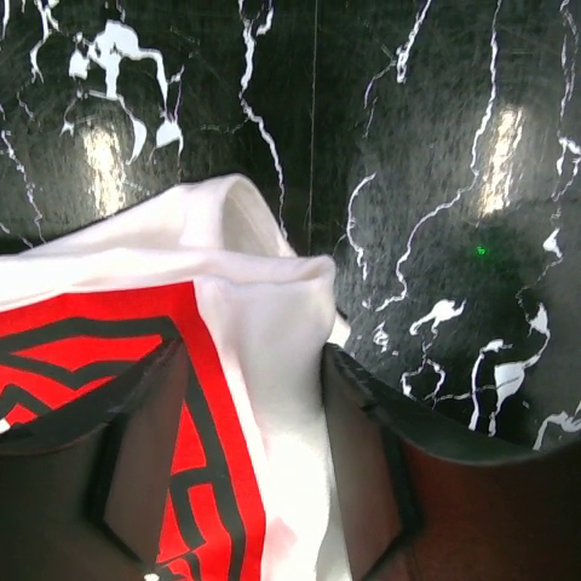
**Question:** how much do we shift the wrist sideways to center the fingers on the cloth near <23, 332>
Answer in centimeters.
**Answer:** left: 8.2

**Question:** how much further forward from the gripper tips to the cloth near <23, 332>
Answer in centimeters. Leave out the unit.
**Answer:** 1.6

